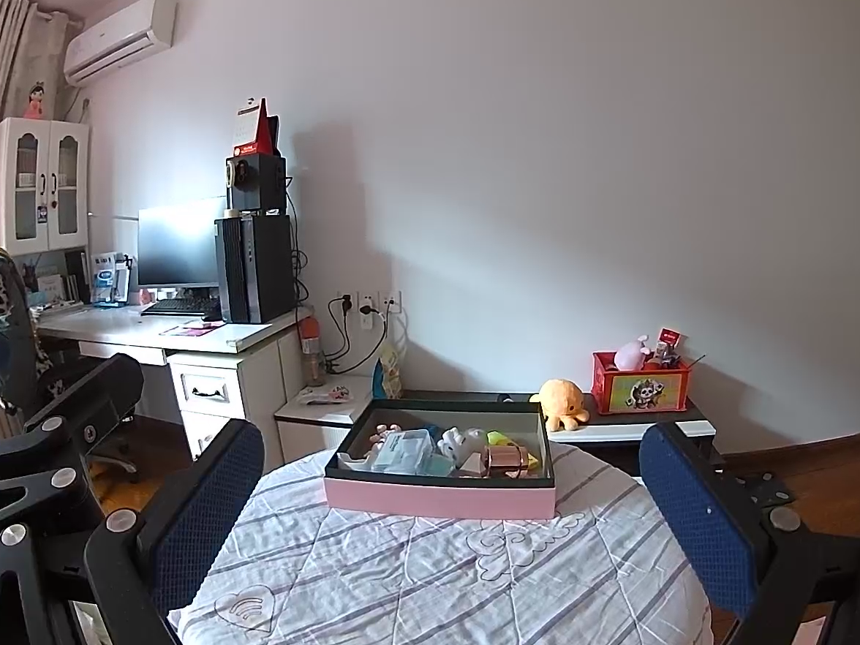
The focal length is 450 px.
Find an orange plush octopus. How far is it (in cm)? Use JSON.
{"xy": [564, 402], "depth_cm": 136.5}
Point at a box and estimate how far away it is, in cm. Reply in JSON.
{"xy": [439, 497], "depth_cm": 49.1}
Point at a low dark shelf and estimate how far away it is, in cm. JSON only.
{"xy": [633, 424], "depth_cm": 134.0}
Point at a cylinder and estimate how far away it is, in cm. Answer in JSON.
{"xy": [507, 459], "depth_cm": 52.6}
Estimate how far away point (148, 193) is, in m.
1.792
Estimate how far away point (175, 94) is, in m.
1.706
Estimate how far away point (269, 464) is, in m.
1.375
